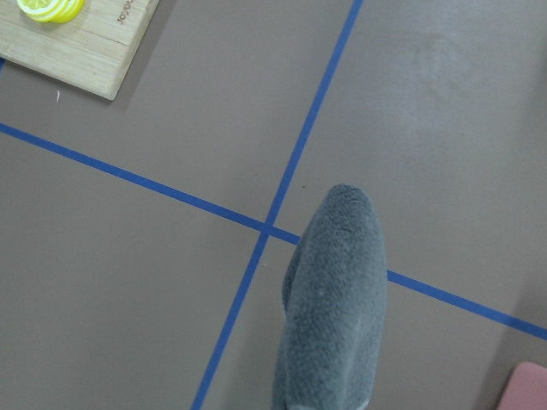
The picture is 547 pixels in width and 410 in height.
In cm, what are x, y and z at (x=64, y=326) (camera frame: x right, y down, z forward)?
(-23.8, 13.8, 45.3)

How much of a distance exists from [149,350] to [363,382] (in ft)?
1.075

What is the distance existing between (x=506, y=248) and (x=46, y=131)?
20.95 inches

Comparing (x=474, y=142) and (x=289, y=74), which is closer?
(x=474, y=142)

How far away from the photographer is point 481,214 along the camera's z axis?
0.405 metres

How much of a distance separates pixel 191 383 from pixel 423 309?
255mm

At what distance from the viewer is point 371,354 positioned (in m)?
0.174

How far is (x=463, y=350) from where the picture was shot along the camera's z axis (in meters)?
0.394

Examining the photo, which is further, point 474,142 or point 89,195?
point 89,195

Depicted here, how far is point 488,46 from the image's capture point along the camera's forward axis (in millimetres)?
422

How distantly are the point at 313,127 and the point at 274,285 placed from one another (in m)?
0.177

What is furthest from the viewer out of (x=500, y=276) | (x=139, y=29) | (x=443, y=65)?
(x=139, y=29)

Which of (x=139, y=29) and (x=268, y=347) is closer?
(x=268, y=347)

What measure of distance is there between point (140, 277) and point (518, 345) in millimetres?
396

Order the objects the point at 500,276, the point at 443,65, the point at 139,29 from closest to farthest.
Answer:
1. the point at 500,276
2. the point at 443,65
3. the point at 139,29

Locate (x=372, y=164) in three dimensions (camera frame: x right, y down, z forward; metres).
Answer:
(0.106, -0.044, 0.425)

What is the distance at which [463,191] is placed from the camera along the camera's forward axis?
1.345 feet

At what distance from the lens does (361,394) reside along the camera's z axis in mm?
173

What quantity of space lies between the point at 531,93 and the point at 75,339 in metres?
0.561

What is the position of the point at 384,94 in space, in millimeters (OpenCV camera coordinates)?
(121, -120, 431)

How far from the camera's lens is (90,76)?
0.464 m

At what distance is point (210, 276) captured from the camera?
43.7 cm

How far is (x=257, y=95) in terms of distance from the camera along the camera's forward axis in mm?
450
